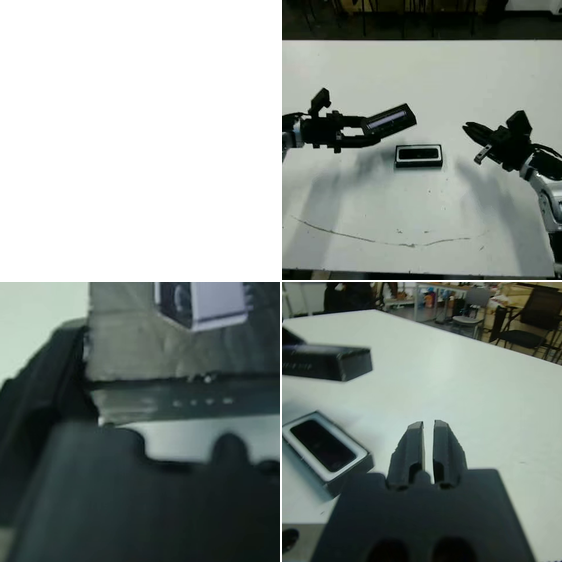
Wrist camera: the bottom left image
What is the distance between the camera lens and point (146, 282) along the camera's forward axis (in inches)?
3.75

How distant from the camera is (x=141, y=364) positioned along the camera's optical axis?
0.089 metres

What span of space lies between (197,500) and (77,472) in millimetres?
16

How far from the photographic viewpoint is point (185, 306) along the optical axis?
0.092 meters

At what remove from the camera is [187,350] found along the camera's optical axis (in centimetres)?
8.8

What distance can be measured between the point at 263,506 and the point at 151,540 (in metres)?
0.014

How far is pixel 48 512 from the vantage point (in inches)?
2.02

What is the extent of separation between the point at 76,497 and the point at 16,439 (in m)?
0.028

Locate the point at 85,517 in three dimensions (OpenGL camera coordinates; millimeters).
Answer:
(-6, -11, -51)

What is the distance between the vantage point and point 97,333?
93 mm

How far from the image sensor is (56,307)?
199 mm

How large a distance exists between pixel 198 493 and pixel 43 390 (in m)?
0.043

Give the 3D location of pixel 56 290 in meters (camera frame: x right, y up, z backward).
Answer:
(-0.043, 0.068, -0.204)

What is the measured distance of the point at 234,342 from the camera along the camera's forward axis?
87 mm

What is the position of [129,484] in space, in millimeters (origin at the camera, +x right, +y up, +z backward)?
(-1, -8, -53)

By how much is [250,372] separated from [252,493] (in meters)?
0.041

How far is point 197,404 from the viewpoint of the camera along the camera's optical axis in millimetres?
99
